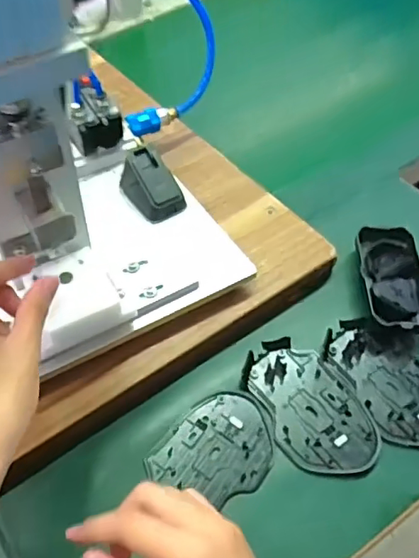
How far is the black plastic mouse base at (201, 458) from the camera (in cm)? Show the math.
Edge pixels: (255, 398), (178, 489)
Actual size ≈ 9.2 cm
Size in the image = √((255 − 178)² + (489 − 398)²) = 119 px
Focal length ≈ 540 px
Distance from the camera = focal length × actual size ÷ size in the image = 540 × 9.2 ÷ 119 = 41.7 cm
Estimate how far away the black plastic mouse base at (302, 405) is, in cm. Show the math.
Edge pixels: (269, 341), (350, 475)
Actual size ≈ 12.5 cm
Size in the image = √((350 − 269)² + (475 − 341)²) = 157 px
Distance from the camera = focal length × actual size ÷ size in the image = 540 × 12.5 ÷ 157 = 43.0 cm
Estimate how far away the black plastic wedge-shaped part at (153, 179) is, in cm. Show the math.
Edge pixels: (129, 152), (173, 215)
Actual size ≈ 7.2 cm
Size in the image = √((173 − 129)² + (215 − 152)²) = 77 px
Distance from the camera = focal length × actual size ÷ size in the image = 540 × 7.2 ÷ 77 = 50.5 cm
